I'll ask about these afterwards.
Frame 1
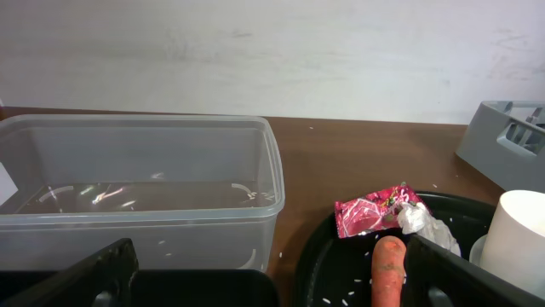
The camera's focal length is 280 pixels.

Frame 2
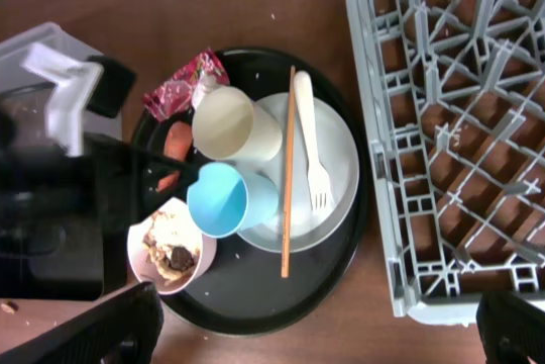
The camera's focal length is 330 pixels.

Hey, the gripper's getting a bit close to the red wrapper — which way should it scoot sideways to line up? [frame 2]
left

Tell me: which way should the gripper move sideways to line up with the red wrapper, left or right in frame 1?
right

